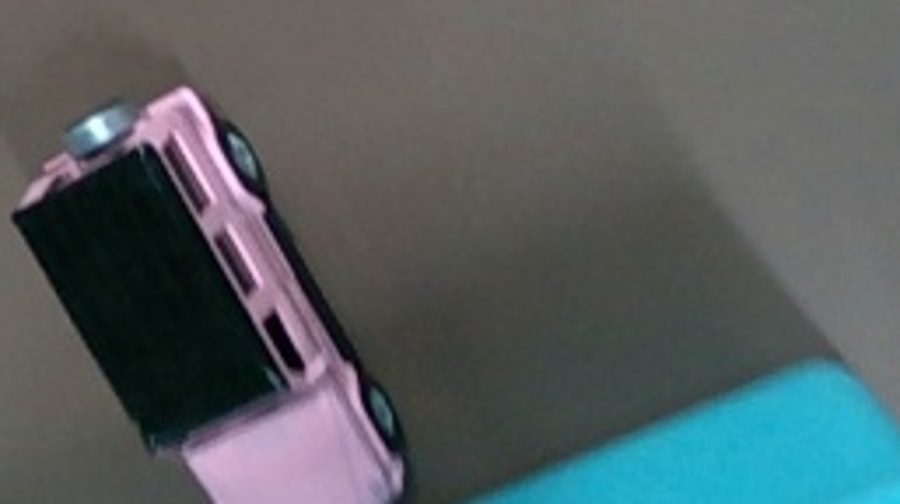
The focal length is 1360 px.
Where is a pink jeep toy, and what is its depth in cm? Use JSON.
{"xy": [152, 225], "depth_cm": 33.3}
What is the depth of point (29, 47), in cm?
37.3
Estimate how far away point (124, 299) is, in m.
0.34
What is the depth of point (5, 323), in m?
0.40
